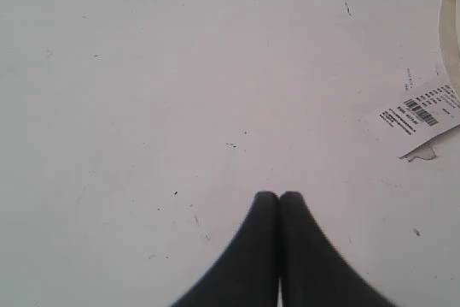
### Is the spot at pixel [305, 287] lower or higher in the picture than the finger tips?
Lower

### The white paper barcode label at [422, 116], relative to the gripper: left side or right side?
Right

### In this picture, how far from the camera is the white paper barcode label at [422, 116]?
About 0.329 meters

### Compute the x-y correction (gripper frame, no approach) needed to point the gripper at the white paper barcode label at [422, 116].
Right: 0.116 meters / down: 0.048 meters

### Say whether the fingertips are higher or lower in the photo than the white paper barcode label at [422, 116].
Lower

